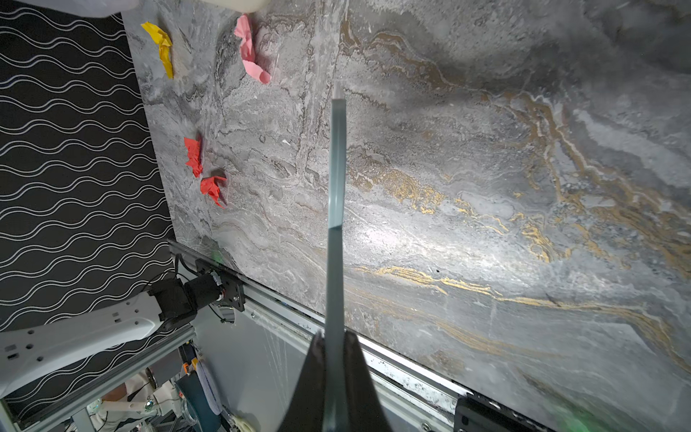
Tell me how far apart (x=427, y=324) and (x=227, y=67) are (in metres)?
0.43

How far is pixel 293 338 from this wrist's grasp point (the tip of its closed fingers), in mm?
375

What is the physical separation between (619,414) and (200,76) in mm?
618

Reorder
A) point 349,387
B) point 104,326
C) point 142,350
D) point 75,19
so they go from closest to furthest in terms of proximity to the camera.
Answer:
point 349,387
point 104,326
point 75,19
point 142,350

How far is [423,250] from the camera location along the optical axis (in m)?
0.24

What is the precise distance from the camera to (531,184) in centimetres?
18.0

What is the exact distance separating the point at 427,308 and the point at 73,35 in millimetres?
894

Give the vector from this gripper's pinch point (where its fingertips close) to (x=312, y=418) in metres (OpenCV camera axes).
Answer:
(-0.004, -0.003, -0.036)

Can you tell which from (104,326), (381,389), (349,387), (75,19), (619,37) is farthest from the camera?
(75,19)

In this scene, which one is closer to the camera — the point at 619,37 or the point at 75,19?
the point at 619,37

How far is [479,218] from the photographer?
0.678 ft

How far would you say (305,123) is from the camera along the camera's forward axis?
301 mm

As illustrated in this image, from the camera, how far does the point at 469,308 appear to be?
0.23 meters

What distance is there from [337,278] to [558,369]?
8.82 inches

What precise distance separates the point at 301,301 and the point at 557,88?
1.236 feet

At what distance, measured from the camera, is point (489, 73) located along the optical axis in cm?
18.0

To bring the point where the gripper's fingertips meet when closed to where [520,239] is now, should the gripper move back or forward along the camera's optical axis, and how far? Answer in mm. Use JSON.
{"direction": "forward", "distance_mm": 98}

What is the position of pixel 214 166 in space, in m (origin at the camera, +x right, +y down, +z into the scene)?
(-0.228, -0.079, 0.465)

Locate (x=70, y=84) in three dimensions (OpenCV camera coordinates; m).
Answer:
(-0.607, -0.274, 0.559)

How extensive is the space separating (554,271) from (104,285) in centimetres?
90.7

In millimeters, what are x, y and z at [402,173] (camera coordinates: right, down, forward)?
(69, -34, 239)

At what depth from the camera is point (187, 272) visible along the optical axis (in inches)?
27.42

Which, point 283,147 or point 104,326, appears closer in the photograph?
point 283,147

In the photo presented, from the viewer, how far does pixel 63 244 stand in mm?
573

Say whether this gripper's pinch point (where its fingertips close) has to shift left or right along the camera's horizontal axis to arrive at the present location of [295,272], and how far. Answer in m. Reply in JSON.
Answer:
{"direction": "left", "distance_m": 0.059}

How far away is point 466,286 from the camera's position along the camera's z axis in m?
0.23

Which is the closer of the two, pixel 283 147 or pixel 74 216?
pixel 283 147
